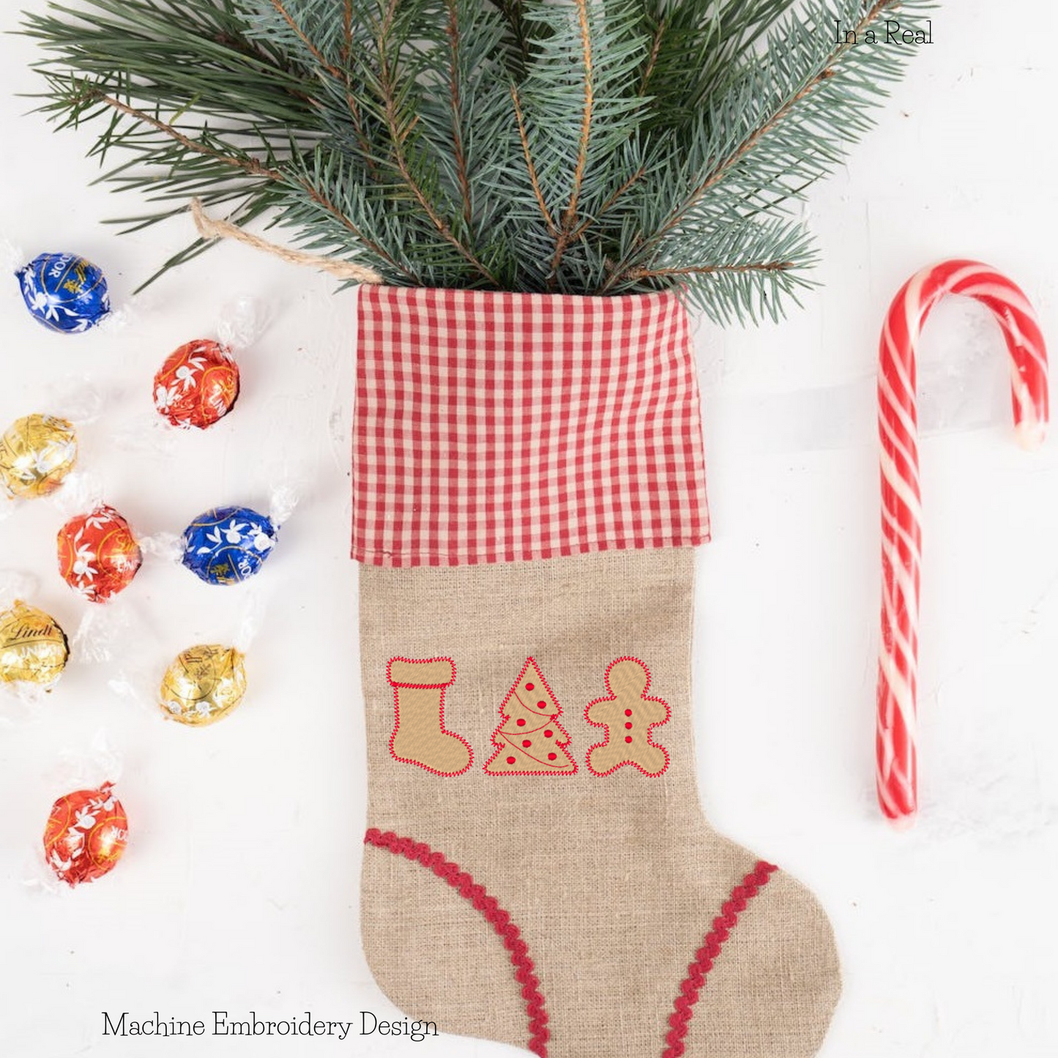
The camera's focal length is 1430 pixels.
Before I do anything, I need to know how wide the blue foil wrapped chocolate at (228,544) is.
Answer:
around 22 millimetres
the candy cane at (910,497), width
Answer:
around 44 millimetres
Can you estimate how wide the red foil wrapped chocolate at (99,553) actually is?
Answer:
around 24 millimetres
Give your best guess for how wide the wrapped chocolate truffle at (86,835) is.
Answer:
around 24 millimetres
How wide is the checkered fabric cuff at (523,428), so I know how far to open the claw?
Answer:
around 96 millimetres
